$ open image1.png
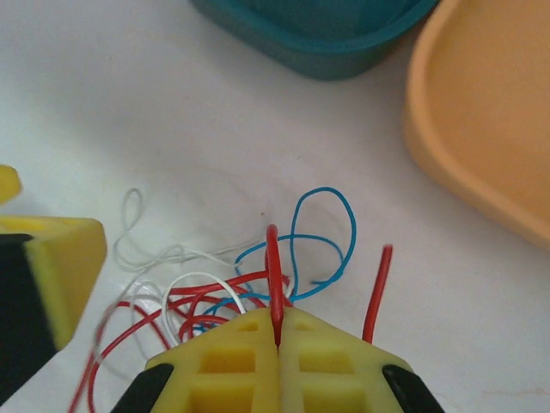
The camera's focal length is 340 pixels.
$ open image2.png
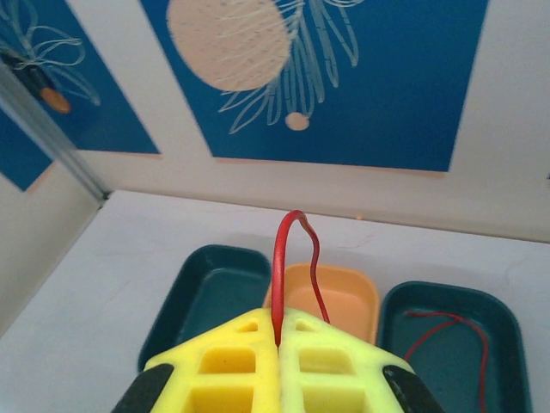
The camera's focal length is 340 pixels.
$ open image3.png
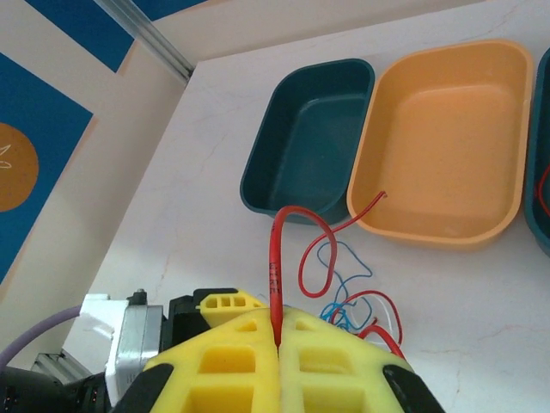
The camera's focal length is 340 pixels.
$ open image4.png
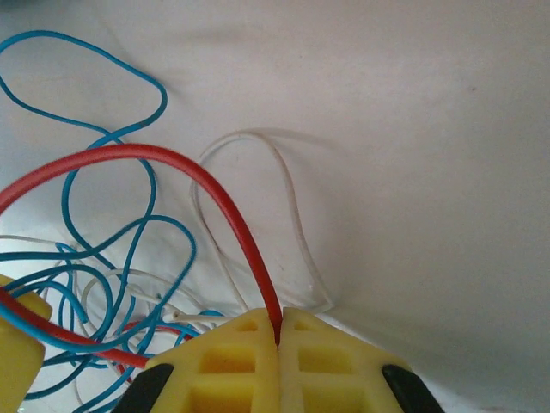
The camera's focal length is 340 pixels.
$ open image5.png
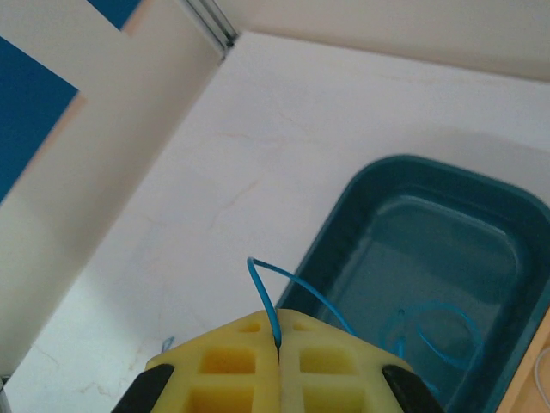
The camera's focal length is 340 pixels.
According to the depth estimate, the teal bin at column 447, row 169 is 27.1 cm from the camera.
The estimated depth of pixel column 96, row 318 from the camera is 48.8 cm.
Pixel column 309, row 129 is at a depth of 43.4 cm.
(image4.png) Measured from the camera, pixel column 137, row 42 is 11.8 cm away.
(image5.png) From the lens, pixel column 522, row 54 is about 32.3 cm away.
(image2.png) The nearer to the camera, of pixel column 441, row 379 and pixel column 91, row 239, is pixel column 441, row 379.
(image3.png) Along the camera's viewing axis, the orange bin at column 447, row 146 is 41.3 cm out.
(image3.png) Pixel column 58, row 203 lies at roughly 67.9 cm from the camera.
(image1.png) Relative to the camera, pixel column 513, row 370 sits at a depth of 18.8 cm.
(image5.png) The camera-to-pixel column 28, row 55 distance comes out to 43.6 cm.
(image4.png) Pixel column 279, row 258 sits 10.4 cm from the camera.
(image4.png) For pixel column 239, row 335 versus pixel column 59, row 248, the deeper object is pixel column 59, row 248.
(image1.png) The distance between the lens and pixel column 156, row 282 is 21.7 cm.
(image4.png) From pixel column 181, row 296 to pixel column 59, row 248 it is 10.2 cm.
